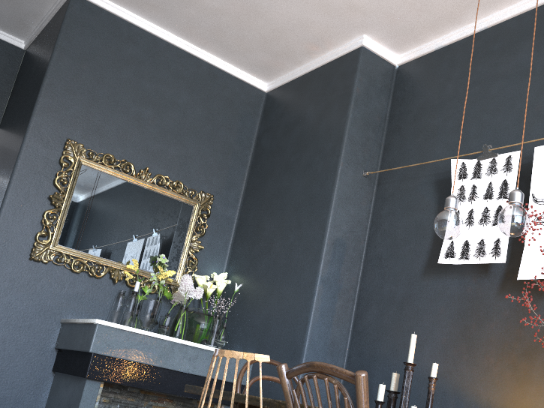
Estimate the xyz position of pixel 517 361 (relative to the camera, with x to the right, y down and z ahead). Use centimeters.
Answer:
(107, 69, 282)

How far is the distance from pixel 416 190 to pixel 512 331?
1094mm

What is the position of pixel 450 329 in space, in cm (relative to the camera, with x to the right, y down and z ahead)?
(88, 62, 320)

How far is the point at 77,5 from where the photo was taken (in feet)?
14.3

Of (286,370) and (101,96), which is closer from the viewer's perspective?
(286,370)

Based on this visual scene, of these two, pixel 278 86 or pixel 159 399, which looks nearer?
pixel 159 399

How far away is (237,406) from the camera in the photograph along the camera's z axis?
8.07 feet

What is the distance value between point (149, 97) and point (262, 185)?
95 cm

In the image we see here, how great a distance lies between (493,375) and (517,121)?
1.27 meters

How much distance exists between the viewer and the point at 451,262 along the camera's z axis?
10.5 ft

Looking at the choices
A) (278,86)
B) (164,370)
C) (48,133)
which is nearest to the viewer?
(164,370)

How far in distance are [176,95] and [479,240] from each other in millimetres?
2427

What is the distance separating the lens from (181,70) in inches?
185

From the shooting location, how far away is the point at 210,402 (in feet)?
6.89

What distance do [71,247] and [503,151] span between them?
2.55 metres

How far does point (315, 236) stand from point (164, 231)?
110 cm

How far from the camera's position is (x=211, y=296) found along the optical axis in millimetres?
4579

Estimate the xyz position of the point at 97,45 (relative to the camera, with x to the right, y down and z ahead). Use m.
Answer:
(-1.11, -1.01, 4.38)

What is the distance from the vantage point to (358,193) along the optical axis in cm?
398

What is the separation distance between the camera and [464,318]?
314 cm

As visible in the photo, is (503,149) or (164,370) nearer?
(503,149)

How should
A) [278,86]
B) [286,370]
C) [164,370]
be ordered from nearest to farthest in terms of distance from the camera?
[286,370] → [164,370] → [278,86]

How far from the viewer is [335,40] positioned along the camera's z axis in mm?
4273
